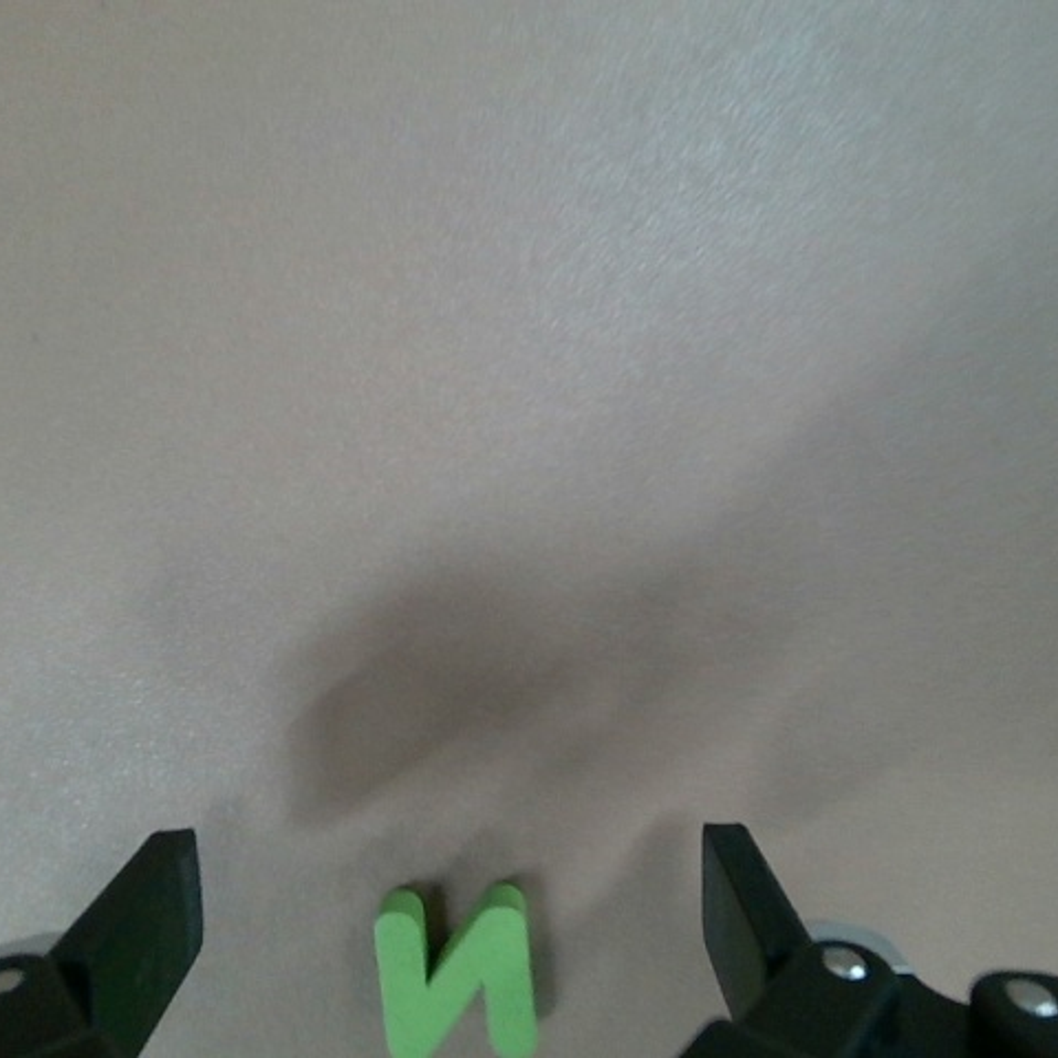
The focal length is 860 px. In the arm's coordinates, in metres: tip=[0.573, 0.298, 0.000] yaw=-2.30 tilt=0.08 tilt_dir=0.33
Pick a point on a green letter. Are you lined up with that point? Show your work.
Green letter: pixel (486, 957)
Where the gripper would land: (455, 829)
Offset right in the picture ≈ 0.007 m
Offset up in the picture ≈ -0.022 m
Picture right, in the arm's axes = (cos(yaw), sin(yaw)) = (cos(-2.30), sin(-2.30)) = (-0.666, -0.746)
Picture up, in the arm's axes = (-sin(yaw), cos(yaw)) = (0.746, -0.666)
Move = offset right · picture right + offset up · picture up = 0.007 · (-0.666, -0.746) + (-0.022) · (0.746, -0.666) = (-0.021, 0.009) m
Target = tip + move = (0.573, 0.298) + (-0.021, 0.009) = (0.552, 0.307) m
Distance to move = √((-0.021)² + 0.009²) = 0.023 m
Lined up (within 0.02 m)? 0.023 ≥ 0.02, so no
